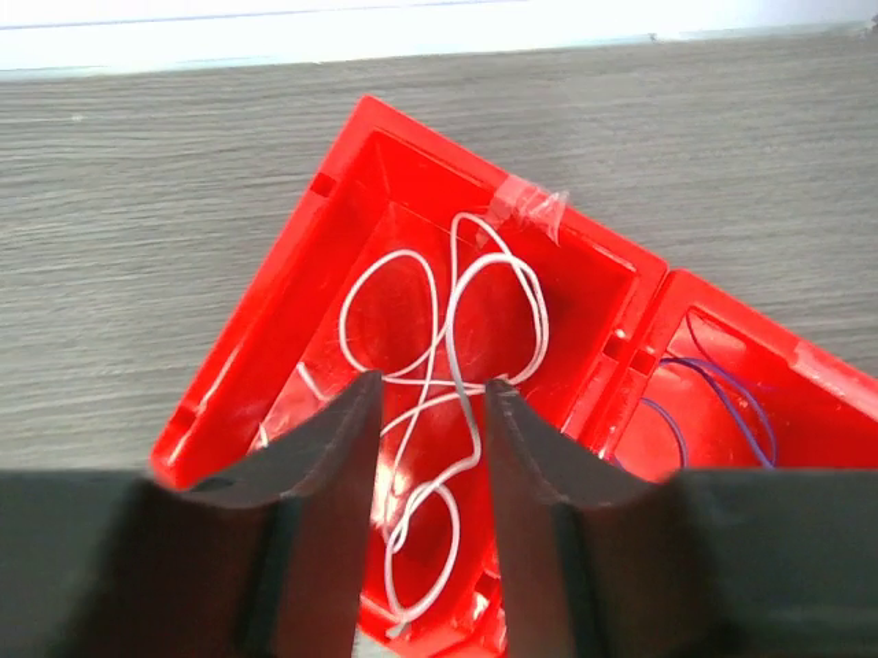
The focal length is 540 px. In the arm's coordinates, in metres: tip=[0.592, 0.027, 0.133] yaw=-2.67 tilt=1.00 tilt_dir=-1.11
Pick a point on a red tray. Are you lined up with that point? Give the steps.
Red tray: at (391, 184)
Going straight down, the gripper lands at: (430, 394)
Offset right in the image ≈ -0.017 m
Offset up in the image ≈ 0.086 m
Image right, in the arm's axes = (cos(yaw), sin(yaw)) = (cos(-2.67), sin(-2.67)) = (-0.891, -0.454)
Image up, in the arm's axes = (-sin(yaw), cos(yaw)) = (0.454, -0.891)
Move = offset right * image right + offset up * image up = -0.017 * (-0.891, -0.454) + 0.086 * (0.454, -0.891) = (0.054, -0.069) m
Target = tip + move = (0.592, 0.027) + (0.054, -0.069) = (0.646, -0.042) m
Distance to move = sqrt(0.054^2 + (-0.069)^2) = 0.088 m
Lined up (within 0.02 m)? 0.088 >= 0.02, so no
